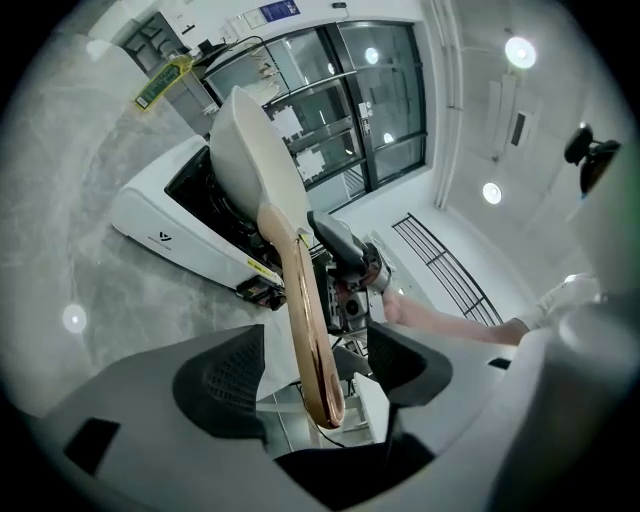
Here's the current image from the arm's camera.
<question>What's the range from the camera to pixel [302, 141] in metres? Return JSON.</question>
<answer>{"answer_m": 2.22}</answer>
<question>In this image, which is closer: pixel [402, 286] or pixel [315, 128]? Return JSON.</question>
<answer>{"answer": "pixel [315, 128]"}</answer>
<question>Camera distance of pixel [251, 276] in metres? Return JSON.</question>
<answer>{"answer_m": 0.22}</answer>
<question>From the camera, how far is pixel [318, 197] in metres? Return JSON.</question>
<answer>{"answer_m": 3.27}</answer>
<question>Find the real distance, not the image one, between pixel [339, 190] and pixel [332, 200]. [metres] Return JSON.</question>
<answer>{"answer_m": 0.29}</answer>
